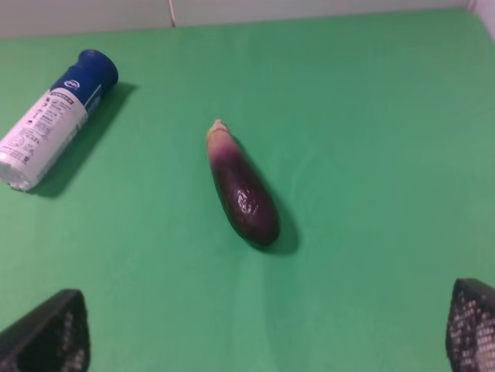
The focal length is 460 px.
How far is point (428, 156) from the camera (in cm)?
46.6
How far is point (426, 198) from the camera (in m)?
0.432
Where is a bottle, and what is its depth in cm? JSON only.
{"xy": [55, 117], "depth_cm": 46.0}
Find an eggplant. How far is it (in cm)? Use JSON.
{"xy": [242, 186], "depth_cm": 40.1}
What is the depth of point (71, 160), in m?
0.485
